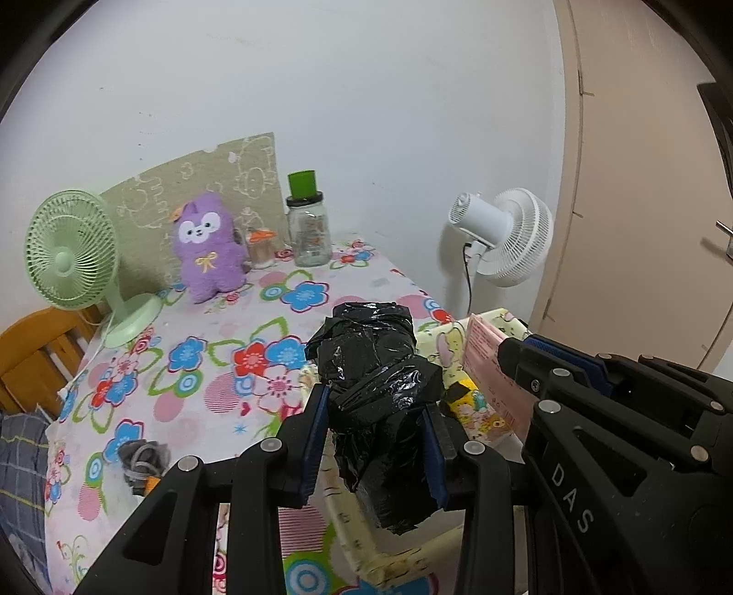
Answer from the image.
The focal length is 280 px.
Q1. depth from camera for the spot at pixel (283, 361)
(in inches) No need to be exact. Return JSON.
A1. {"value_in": 14}

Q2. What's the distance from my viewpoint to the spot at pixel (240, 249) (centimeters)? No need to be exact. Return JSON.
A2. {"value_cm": 51}

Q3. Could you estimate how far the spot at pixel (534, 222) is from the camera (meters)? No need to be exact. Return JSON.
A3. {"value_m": 0.57}

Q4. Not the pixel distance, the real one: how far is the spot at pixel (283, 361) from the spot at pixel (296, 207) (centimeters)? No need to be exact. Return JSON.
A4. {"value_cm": 30}

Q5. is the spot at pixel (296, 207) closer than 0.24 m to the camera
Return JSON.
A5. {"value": false}

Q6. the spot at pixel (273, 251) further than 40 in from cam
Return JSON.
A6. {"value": false}

